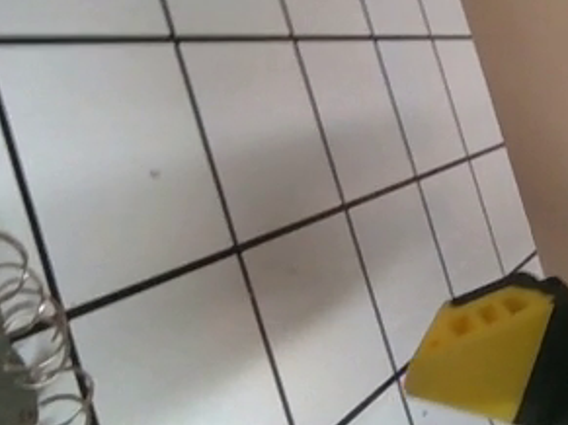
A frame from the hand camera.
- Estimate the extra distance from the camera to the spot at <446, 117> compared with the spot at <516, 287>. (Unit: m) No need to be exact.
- 0.28 m
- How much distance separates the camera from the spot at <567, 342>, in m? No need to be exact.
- 0.30 m
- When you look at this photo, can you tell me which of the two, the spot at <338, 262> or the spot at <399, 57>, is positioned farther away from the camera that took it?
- The spot at <399, 57>
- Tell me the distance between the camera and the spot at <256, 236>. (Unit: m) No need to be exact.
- 0.37 m
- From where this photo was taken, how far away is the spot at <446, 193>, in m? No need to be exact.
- 0.55 m
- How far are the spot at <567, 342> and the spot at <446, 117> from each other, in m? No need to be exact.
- 0.31 m
